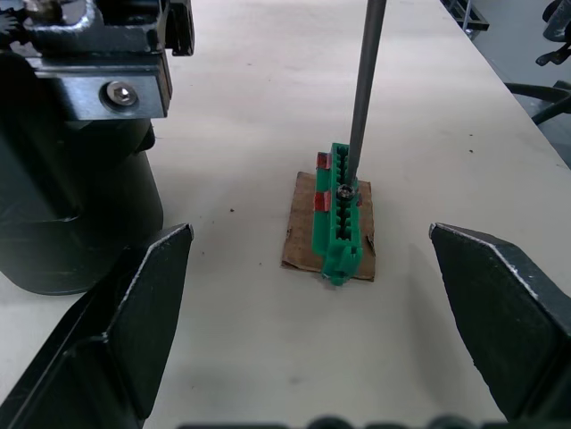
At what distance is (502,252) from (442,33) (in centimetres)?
20.5

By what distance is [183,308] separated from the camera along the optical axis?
95 mm

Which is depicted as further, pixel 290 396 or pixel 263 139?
pixel 263 139

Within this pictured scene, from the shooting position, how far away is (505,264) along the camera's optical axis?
68 millimetres

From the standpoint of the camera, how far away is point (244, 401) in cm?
8.1

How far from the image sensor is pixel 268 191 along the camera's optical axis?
0.13m

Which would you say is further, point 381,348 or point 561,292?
point 381,348

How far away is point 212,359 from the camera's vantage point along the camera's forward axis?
0.09 meters

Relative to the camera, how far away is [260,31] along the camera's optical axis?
0.22m

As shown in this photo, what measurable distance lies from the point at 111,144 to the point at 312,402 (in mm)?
72

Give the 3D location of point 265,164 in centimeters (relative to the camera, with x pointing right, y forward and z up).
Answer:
(-0.7, 13.5, 1.9)

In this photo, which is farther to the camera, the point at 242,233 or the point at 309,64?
the point at 309,64

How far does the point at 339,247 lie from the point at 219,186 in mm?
55

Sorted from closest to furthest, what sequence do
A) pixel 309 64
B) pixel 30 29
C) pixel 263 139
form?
1. pixel 30 29
2. pixel 263 139
3. pixel 309 64

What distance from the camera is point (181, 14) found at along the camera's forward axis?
0.07 meters

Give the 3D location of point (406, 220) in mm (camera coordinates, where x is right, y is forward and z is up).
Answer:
(41, 119, -2)

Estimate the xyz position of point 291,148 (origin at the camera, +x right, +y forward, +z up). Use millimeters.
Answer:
(3, 141, 26)

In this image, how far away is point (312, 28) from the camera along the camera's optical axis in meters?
0.22

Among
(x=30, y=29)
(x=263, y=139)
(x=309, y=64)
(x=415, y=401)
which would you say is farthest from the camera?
(x=309, y=64)

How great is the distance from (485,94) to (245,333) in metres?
0.17

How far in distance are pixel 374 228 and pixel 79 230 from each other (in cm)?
8.5

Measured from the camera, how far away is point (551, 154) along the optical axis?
0.14 m
